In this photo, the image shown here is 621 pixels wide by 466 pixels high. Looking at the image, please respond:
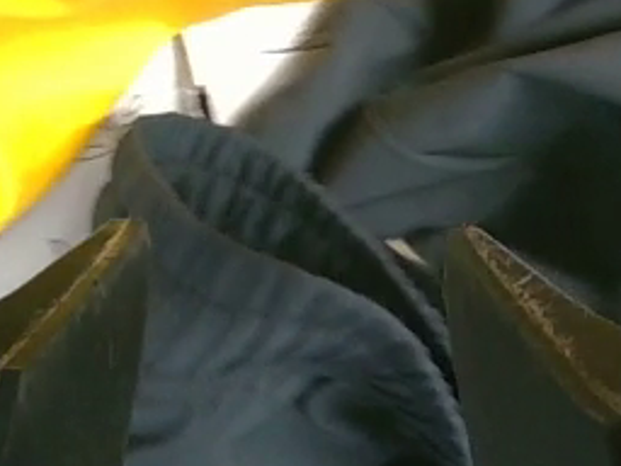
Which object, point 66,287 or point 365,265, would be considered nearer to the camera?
point 66,287

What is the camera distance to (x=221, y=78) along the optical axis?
24.6 centimetres

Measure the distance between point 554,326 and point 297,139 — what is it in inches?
6.06

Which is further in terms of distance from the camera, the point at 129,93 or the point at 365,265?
the point at 129,93

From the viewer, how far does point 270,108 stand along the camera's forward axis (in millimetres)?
252

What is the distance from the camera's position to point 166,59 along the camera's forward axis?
237 mm

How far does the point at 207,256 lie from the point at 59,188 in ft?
0.200

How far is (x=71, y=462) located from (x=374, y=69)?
0.555 feet

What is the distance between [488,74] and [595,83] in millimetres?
26

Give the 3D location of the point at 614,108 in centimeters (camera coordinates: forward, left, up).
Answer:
(23.1, -7.5, 3.1)

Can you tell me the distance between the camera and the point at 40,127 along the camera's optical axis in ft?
0.662

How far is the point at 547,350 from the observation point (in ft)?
0.314

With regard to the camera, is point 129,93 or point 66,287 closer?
point 66,287

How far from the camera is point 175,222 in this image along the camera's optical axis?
0.191m

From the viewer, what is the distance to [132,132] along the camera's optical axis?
21.0 centimetres

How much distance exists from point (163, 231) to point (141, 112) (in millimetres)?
56

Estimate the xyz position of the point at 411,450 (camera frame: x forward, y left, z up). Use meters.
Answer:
(0.223, -0.023, -0.049)

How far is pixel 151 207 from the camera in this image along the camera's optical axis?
0.195 m

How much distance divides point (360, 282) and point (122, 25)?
0.244 feet

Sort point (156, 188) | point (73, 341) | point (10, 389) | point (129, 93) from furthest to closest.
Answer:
point (129, 93)
point (156, 188)
point (73, 341)
point (10, 389)

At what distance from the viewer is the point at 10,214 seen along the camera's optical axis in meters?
0.204

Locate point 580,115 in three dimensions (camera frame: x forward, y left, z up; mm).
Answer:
(238, -68, 30)

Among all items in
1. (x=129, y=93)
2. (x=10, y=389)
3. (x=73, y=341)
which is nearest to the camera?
(x=10, y=389)
